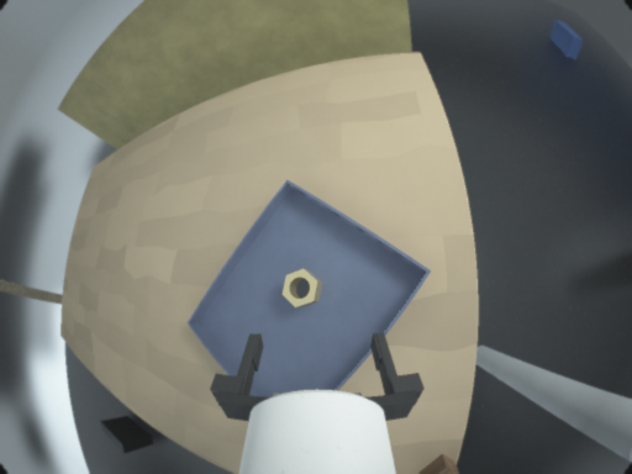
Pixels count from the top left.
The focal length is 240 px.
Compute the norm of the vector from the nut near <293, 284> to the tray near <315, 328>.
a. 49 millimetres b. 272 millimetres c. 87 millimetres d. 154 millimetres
a
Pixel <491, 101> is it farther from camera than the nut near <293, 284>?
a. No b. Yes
b
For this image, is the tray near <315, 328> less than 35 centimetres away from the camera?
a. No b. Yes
b
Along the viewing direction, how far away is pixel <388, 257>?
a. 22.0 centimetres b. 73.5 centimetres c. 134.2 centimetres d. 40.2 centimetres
a
